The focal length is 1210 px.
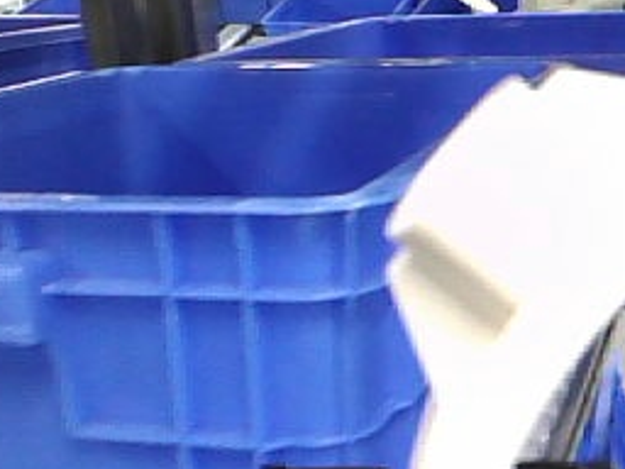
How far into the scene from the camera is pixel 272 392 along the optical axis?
0.383 m

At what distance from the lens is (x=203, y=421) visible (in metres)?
0.392

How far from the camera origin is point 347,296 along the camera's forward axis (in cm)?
37.0

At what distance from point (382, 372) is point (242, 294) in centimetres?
5.7

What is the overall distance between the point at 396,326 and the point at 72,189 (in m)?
0.416

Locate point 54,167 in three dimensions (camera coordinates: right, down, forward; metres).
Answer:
(-0.157, -0.041, 0.759)

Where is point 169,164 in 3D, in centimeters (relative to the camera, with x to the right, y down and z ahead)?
(-9.5, -4.7, 82.2)

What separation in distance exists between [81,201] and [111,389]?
63 mm

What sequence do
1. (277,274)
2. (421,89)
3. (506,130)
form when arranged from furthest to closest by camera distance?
1. (421,89)
2. (277,274)
3. (506,130)

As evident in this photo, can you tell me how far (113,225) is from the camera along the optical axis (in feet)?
1.258

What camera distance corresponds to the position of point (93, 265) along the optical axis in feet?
1.282

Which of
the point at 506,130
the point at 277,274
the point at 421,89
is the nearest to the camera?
the point at 506,130

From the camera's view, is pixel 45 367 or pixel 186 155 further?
pixel 186 155

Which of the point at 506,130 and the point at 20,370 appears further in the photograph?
the point at 20,370

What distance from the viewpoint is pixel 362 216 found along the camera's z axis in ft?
1.204

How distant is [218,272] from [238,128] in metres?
0.437

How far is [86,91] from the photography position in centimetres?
79.3

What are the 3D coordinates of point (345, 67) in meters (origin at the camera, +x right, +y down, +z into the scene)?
(0.021, -0.108, 0.772)

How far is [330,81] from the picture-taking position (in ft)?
2.544

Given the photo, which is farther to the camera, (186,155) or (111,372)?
(186,155)

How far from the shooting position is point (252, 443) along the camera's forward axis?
38.5 cm

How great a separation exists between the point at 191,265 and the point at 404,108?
40.5cm

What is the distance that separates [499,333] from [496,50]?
1.018 metres
